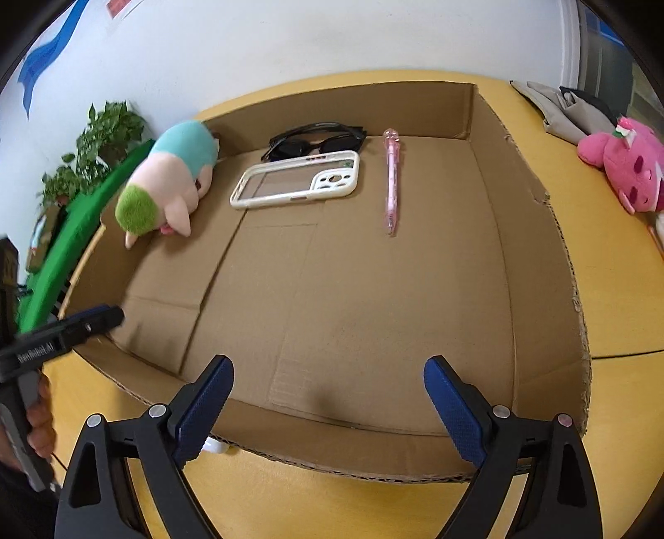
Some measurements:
(1) Which one is closer up, the surface at (452,348) or the surface at (388,97)?
Solution: surface at (452,348)
(2) Which object, the surface at (531,215) or the surface at (446,300), has more distance to the camera?
Solution: surface at (446,300)
(3) How far back from the lens is the surface at (216,117) (cm)? A rough figure will do.
Solution: 30
